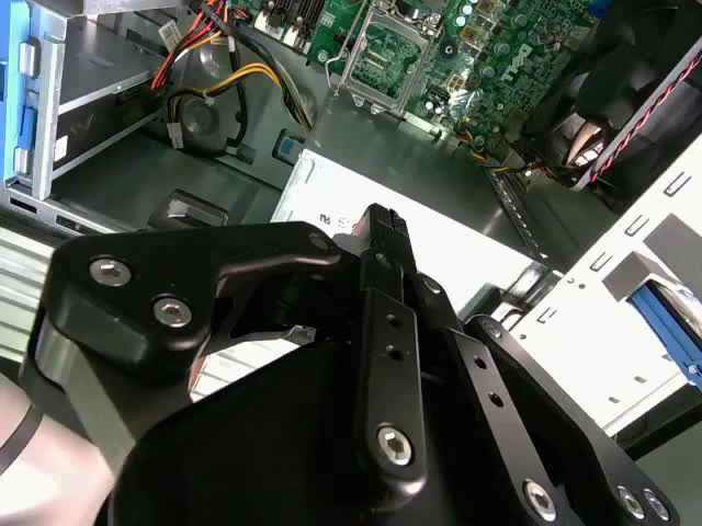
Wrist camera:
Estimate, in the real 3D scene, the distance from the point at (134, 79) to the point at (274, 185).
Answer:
They're about 131 millimeters apart.
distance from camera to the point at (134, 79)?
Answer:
The point at (134, 79) sits about 264 millimeters away.
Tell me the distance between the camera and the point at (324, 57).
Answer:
Around 301 millimeters.
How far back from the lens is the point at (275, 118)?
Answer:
It's about 338 millimeters away.
